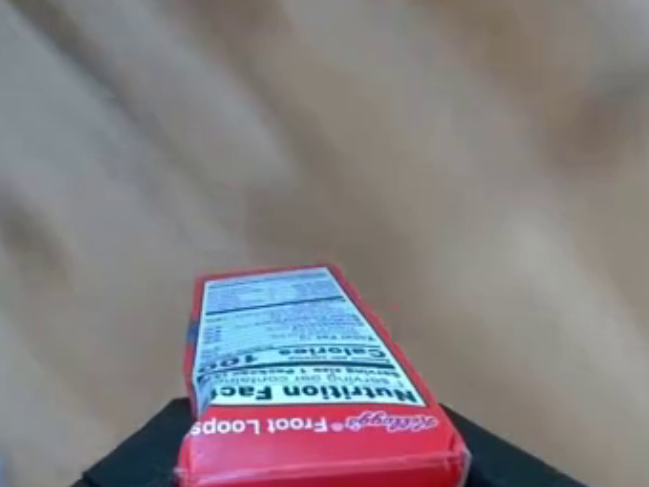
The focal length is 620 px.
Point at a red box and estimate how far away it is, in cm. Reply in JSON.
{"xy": [321, 470], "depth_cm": 7.4}
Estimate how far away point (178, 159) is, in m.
0.269
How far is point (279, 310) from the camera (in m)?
0.122
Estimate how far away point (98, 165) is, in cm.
26.8
